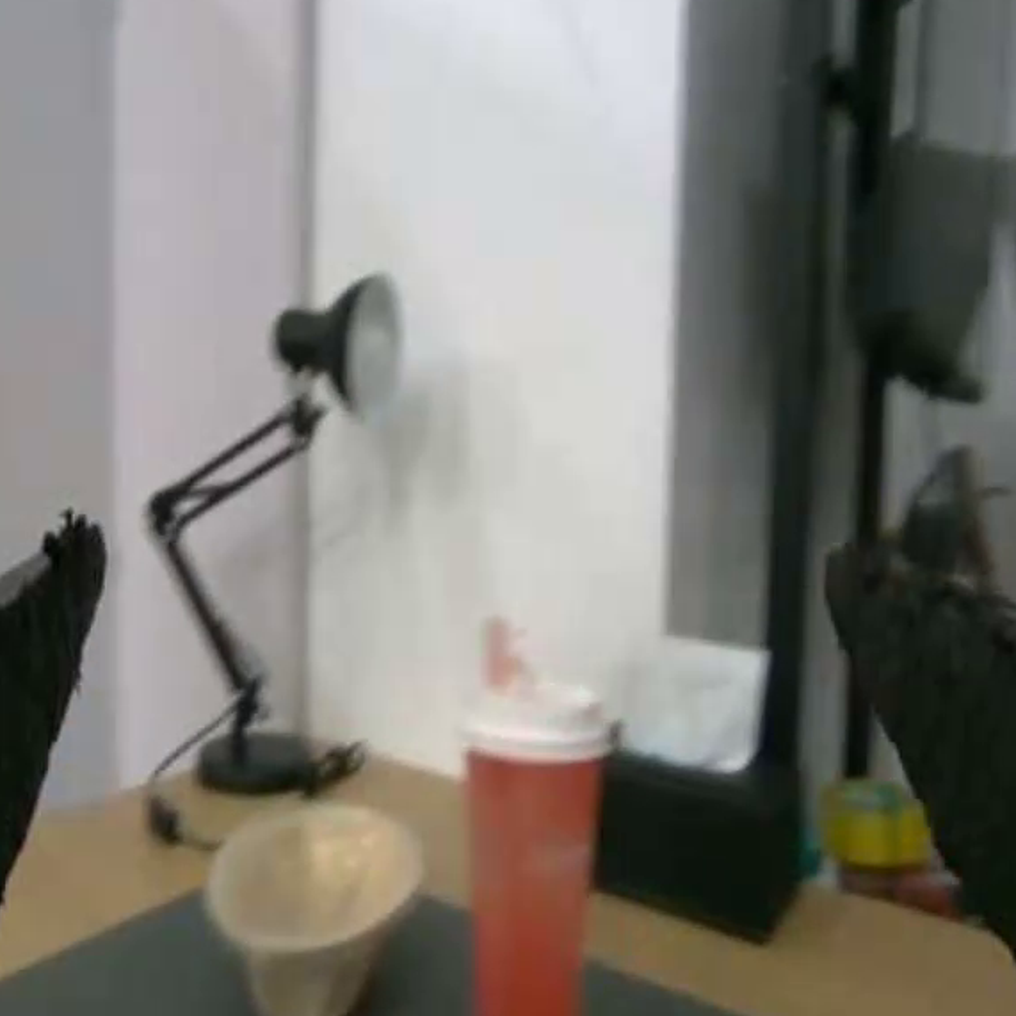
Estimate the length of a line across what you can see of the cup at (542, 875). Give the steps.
True size ~ 6.8 cm
Edges: (469, 868), (592, 880)
Size in pixels = sqrt((592 - 469)**2 + (880 - 868)**2) = 124 px
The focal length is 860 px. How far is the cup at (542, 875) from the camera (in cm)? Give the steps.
Distance = focal length * true size / size in pixels = 860 * 6.8 / 124 = 47.2 cm
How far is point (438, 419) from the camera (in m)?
1.099
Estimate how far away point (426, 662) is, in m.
1.119
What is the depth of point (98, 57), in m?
1.381
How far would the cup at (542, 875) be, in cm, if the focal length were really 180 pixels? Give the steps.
Distance = focal length * true size / size in pixels = 180 * 6.8 / 124 = 9.9 cm
